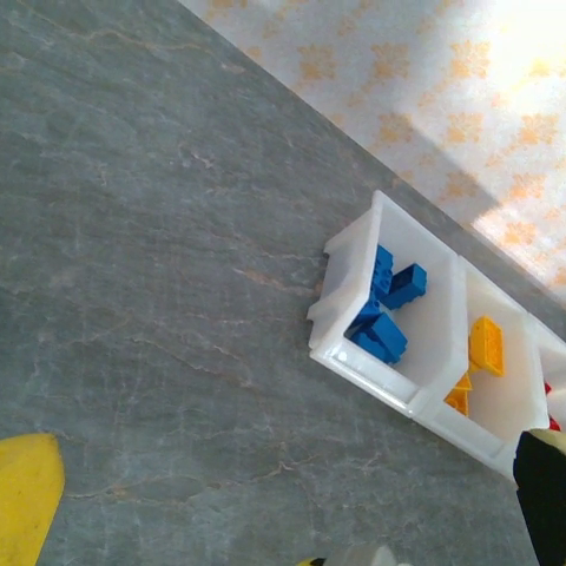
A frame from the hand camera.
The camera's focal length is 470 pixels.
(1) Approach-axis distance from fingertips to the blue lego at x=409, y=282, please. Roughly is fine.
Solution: 37 cm
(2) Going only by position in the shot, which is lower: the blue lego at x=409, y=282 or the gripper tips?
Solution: the gripper tips
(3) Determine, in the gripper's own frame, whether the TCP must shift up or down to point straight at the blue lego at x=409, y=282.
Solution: down
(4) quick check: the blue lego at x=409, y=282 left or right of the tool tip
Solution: right
